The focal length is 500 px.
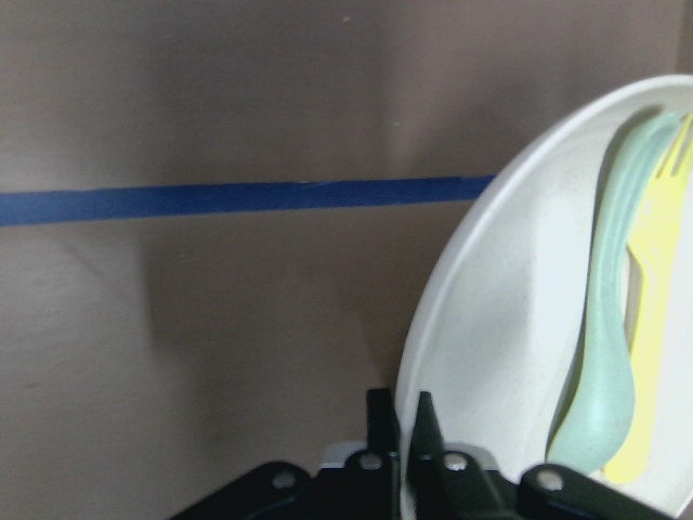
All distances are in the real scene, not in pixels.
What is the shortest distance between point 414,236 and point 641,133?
0.105 m

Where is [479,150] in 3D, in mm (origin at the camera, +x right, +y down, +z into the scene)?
(58, -50, 228)

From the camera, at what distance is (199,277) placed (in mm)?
188

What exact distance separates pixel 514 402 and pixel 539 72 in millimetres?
152

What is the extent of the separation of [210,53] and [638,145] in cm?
17.8

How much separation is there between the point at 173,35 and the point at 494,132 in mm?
140

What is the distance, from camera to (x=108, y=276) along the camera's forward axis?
0.580 ft

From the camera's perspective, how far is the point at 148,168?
0.175 m

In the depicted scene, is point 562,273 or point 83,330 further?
point 562,273

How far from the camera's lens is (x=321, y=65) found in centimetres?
19.2

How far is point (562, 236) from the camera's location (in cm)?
22.1

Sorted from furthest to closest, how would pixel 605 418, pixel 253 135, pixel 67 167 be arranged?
1. pixel 605 418
2. pixel 253 135
3. pixel 67 167

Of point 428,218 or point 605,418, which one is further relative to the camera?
point 605,418

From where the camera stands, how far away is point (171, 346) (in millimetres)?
189

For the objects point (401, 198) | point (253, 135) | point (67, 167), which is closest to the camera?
point (67, 167)

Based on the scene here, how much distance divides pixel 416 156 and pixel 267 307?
89 mm

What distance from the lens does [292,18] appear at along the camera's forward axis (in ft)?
0.606

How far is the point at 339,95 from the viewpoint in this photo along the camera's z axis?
197 mm

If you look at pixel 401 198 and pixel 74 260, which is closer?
pixel 74 260

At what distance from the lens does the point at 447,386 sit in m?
0.211

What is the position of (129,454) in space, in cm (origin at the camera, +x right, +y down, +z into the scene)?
(-8.4, 7.4, 19.0)

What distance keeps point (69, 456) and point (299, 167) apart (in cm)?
13.6

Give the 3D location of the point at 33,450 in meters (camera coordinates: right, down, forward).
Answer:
(-0.113, 0.068, 0.176)
